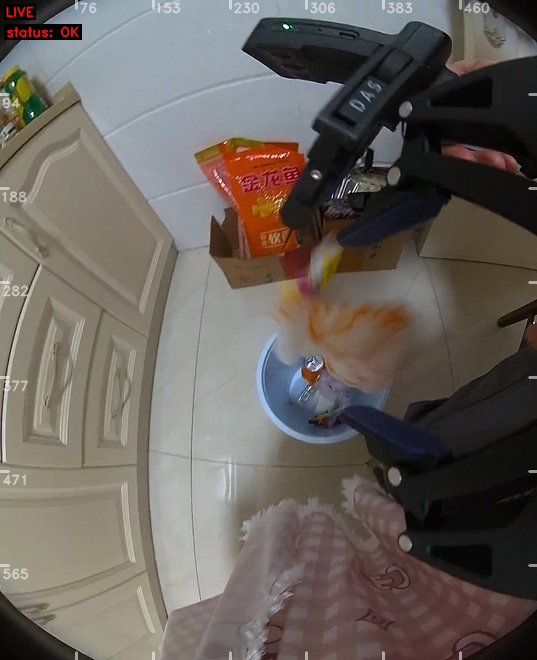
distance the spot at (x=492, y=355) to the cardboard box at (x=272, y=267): 31.0 in
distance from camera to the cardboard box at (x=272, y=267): 29.2 in
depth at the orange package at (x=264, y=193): 24.3 in
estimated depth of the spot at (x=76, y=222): 17.2 in
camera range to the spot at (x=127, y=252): 25.7 in
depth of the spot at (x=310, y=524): 8.2 in
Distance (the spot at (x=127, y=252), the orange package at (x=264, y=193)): 17.4 in
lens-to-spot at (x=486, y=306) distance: 26.8 in
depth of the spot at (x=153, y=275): 31.4 in
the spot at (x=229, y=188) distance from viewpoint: 24.3 in
